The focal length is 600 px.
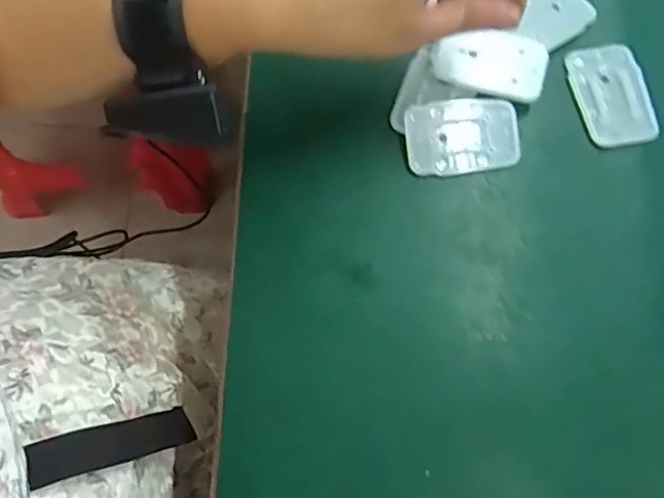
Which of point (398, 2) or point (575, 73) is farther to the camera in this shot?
point (575, 73)

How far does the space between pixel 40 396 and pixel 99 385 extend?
0.120ft

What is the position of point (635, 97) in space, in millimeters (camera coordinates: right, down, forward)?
(189, -95, 382)

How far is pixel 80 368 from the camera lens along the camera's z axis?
0.359 m

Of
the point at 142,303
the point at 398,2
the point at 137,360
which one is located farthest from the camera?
the point at 142,303

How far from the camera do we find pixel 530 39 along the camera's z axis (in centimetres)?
38.1

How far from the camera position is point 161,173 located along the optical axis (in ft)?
3.027

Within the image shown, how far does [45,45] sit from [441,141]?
22.9 centimetres

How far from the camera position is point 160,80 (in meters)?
0.312

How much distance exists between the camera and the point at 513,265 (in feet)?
1.168

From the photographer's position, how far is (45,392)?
33.0 centimetres

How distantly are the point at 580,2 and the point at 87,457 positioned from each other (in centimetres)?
41.1

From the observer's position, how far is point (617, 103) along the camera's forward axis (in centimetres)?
38.3

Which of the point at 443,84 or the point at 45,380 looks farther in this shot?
the point at 443,84

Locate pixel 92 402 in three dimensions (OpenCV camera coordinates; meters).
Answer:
(-0.142, 0.091, 0.347)

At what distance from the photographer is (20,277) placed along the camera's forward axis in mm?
421

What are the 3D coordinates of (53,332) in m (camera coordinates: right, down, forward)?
(-0.179, 0.054, 0.375)

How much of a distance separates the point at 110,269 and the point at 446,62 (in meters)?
0.287

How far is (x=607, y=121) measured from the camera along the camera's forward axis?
380 mm

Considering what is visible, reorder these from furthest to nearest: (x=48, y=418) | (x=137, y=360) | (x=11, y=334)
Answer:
(x=137, y=360) > (x=11, y=334) > (x=48, y=418)

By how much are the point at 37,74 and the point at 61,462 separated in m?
0.202

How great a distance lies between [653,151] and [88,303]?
1.265 feet
